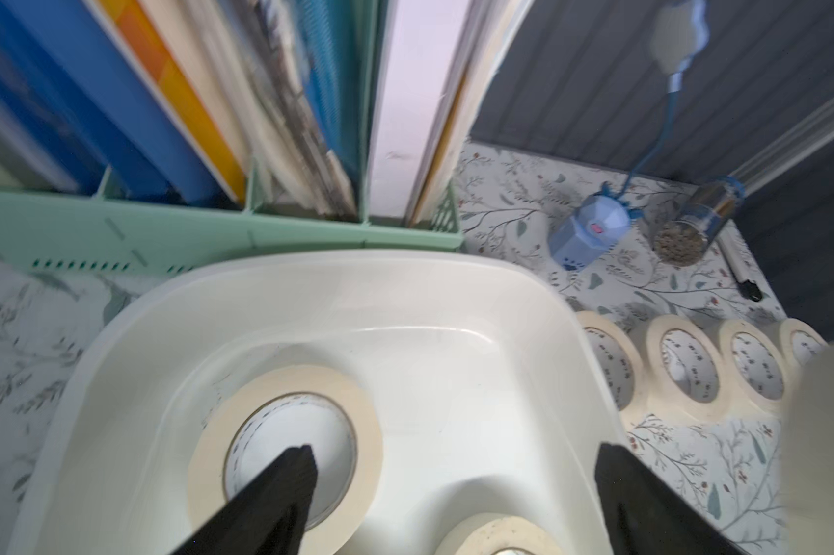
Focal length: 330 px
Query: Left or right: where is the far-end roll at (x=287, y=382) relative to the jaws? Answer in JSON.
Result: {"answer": "left"}
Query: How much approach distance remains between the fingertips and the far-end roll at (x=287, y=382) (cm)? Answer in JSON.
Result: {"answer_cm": 11.8}
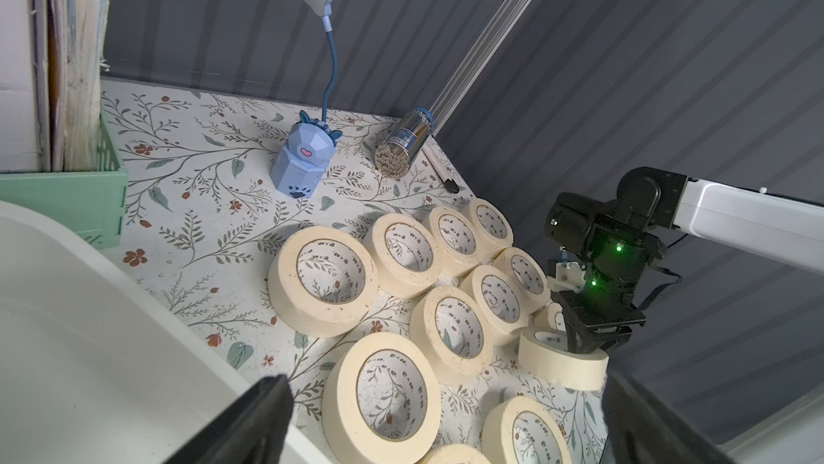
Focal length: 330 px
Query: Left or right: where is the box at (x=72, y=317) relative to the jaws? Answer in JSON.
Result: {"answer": "left"}
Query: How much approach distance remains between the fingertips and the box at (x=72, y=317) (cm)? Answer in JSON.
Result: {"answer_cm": 10.7}
